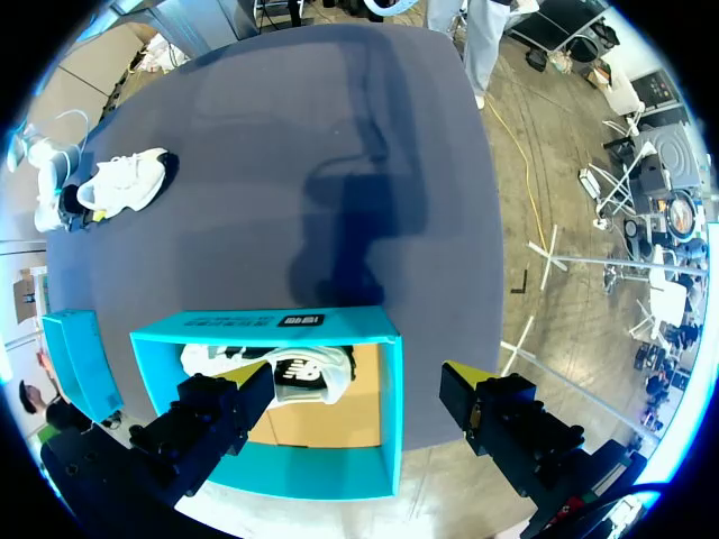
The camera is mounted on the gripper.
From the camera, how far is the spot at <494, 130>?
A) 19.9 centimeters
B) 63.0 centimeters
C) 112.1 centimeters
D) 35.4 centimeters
C
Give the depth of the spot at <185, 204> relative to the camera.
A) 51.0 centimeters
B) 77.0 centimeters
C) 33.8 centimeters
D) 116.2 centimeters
C
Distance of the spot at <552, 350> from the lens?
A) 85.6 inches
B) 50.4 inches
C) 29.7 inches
B
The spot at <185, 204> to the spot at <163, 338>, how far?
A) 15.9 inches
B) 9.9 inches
B
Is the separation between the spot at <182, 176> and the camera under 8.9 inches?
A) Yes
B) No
B
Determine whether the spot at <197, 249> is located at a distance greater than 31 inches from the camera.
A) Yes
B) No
B
